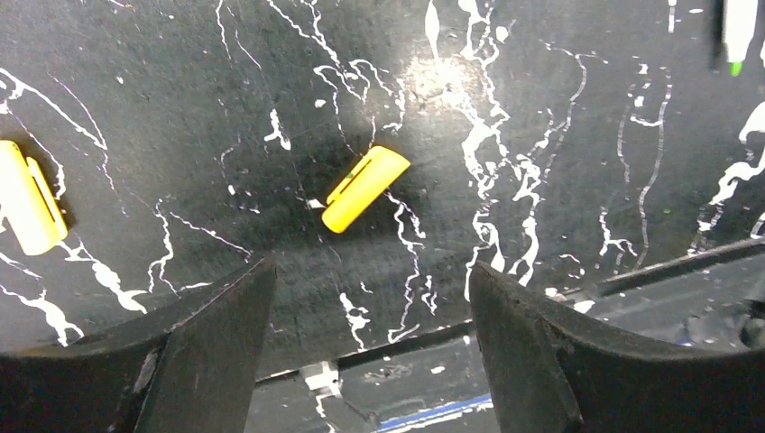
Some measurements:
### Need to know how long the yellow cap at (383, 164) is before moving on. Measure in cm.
4.1 cm

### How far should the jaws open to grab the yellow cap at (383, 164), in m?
0.015 m

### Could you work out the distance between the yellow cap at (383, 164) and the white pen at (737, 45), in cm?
15.1 cm

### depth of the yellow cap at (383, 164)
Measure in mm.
156 mm

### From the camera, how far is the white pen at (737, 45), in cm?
15.7 cm

